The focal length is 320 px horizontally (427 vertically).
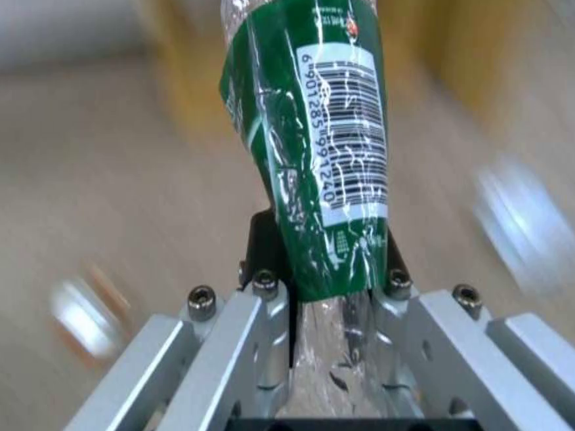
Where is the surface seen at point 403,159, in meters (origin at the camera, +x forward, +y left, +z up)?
(0.650, -0.236, 0.087)

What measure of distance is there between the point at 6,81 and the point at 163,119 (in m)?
0.647

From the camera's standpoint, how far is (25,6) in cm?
95.7

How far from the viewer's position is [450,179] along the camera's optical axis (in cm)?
60.5

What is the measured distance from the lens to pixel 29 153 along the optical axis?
764 millimetres

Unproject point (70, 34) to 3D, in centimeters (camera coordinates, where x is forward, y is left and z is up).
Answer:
(102.2, 71.3, 44.7)

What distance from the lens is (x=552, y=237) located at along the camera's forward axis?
50.8 cm

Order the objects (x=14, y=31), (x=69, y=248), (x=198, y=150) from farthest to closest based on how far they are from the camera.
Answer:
(x=14, y=31) → (x=198, y=150) → (x=69, y=248)

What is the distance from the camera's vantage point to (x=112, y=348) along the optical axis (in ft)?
1.467

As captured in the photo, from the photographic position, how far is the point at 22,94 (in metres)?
0.954

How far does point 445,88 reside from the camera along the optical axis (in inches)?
31.09

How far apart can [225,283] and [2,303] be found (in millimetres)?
367

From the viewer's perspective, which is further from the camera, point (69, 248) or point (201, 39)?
point (201, 39)

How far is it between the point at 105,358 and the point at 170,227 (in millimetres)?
198

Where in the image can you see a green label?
(310, 138)

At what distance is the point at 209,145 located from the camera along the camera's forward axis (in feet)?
2.388

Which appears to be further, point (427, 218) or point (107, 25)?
point (107, 25)

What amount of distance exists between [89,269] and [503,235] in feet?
2.261
